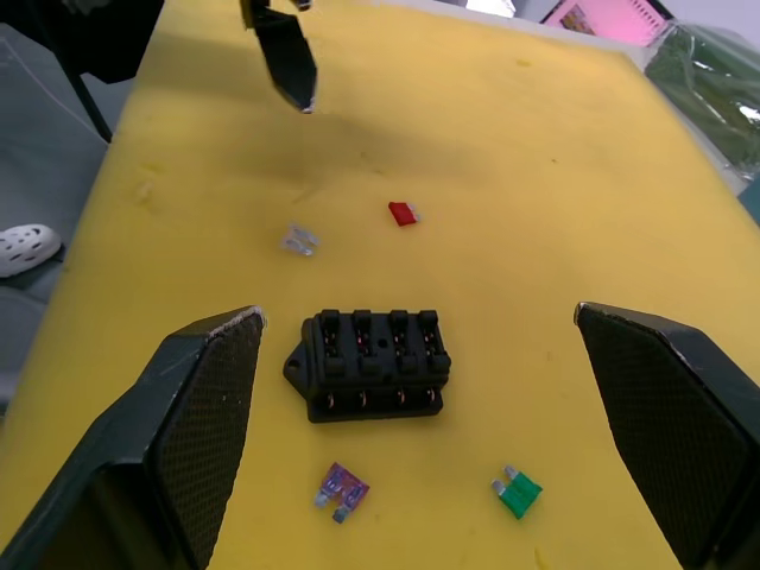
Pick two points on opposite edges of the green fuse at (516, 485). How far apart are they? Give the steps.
True size ≈ 1.5 cm
Edges: (504, 503), (524, 476)
Apparent size = sqrt((524 - 504)^2 + (503 - 476)^2) = 34 px
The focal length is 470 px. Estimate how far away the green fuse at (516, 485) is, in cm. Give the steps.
Depth = focal length * true size / apparent size = 470 * 1.5 / 34 = 20.7 cm
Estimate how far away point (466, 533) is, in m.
0.191
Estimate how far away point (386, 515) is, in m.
0.188
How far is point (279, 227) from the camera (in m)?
0.266
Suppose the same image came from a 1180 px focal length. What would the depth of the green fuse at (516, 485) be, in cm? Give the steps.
Depth = focal length * true size / apparent size = 1180 * 1.5 / 34 = 52.1 cm
